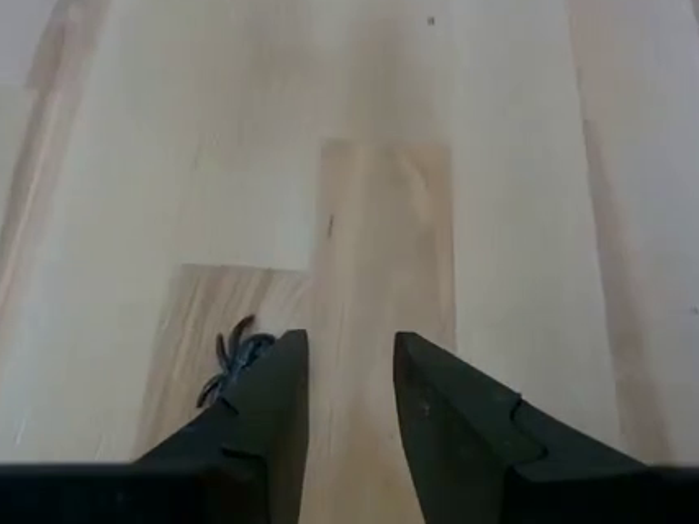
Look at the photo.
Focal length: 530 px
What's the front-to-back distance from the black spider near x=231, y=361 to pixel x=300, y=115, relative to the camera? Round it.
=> Looks like 3 cm.
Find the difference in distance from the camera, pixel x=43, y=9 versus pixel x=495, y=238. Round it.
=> Something like 3 cm.
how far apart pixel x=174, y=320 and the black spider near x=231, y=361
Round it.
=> Estimated: 2 cm.
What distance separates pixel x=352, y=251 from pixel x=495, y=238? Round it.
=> Best guess: 4 cm.
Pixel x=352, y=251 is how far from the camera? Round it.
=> 16 cm from the camera.
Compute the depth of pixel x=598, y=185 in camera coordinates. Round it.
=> I'd say 18 cm.
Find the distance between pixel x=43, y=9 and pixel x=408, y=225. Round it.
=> About 17 cm.
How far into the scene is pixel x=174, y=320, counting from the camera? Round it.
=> The depth is 15 cm.
